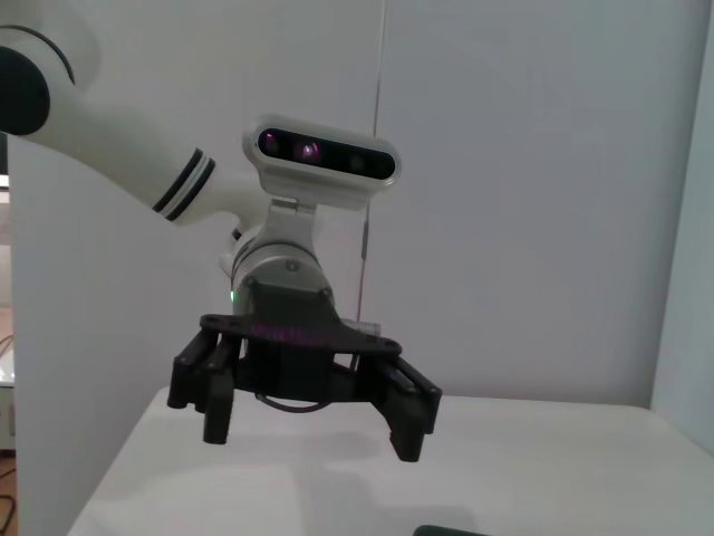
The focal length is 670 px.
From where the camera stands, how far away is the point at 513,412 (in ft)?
2.60

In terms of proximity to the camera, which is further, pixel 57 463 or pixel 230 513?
pixel 57 463

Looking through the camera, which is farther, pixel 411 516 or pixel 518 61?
pixel 518 61

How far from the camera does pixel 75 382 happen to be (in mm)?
783

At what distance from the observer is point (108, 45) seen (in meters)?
0.71

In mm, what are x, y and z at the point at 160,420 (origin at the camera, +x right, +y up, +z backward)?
(-201, -148, -669)

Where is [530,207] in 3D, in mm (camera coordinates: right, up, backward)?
(195, 73, -794)

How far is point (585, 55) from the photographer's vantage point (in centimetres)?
76.1

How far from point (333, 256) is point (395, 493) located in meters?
0.29

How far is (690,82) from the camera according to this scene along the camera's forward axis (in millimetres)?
773

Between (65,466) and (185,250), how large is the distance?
0.30 metres

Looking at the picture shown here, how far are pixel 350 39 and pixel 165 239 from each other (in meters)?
0.30

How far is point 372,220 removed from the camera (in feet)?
2.54

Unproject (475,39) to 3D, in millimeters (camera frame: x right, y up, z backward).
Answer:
(122, 252, -745)

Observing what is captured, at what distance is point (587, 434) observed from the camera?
0.75m

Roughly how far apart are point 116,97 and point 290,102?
0.600 ft

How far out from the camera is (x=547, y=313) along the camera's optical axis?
82.8 centimetres

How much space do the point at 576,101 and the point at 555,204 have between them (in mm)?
119

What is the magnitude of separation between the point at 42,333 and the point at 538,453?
55.6cm

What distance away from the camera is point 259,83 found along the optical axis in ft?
2.40

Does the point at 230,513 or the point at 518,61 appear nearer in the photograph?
the point at 230,513
